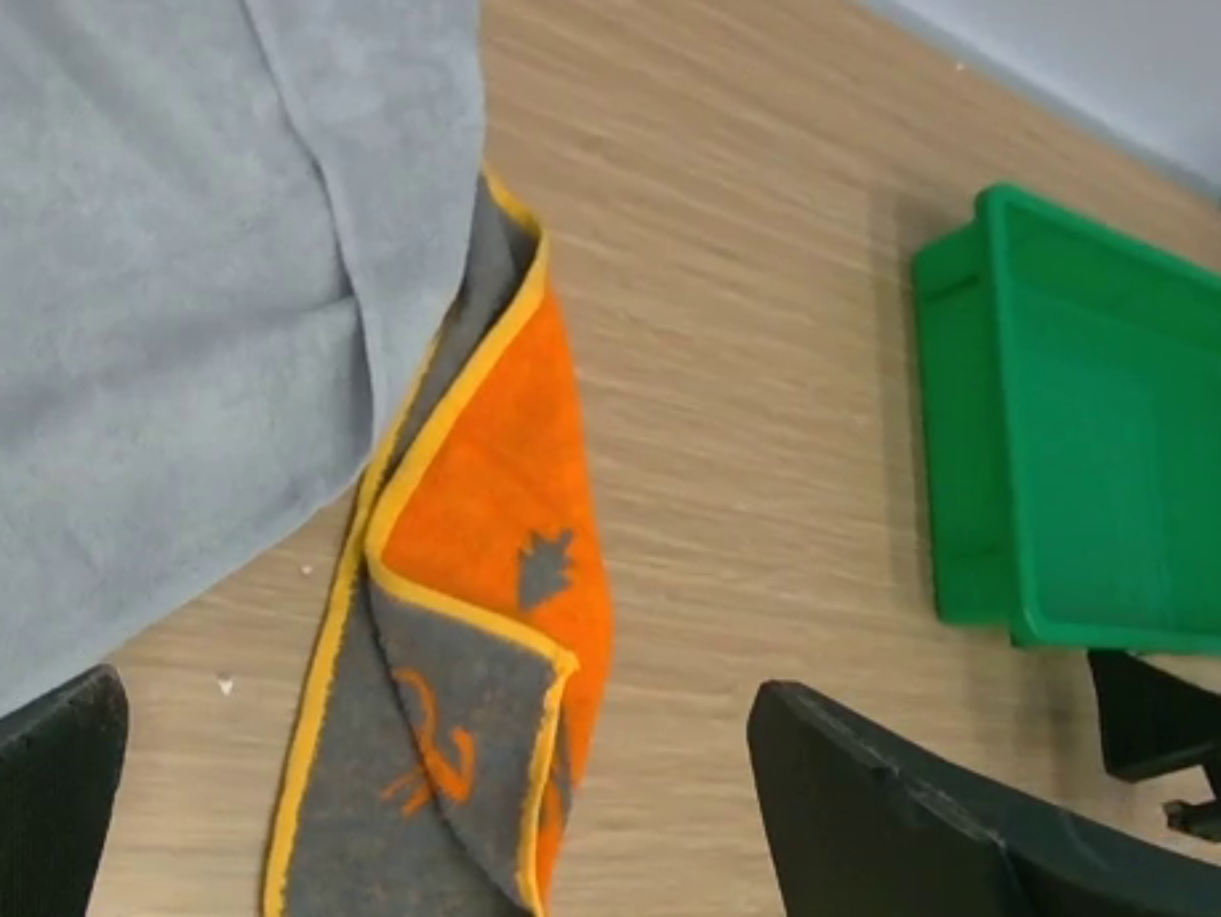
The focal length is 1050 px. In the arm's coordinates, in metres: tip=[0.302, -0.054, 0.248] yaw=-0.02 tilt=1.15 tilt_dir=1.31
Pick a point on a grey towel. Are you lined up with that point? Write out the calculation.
Grey towel: at (43, 227)
Going straight down, the gripper lands at: (118, 741)
Gap right in the image ≈ -0.039 m
Gap up in the image ≈ 0.173 m
Image right, in the arm's axes = (cos(yaw), sin(yaw)) = (cos(-0.02), sin(-0.02)) = (1.000, -0.020)
Image up, in the arm's axes = (-sin(yaw), cos(yaw)) = (0.020, 1.000)
Move = gap right × image right + gap up × image up = -0.039 × (1.000, -0.020) + 0.173 × (0.020, 1.000) = (-0.036, 0.174) m
New position = tip + move = (0.302, -0.054) + (-0.036, 0.174) = (0.266, 0.120) m
Distance to move = √((-0.036)² + 0.174²) = 0.178 m
Lined up (within 0.02 m)? 0.178 ≥ 0.02, so no
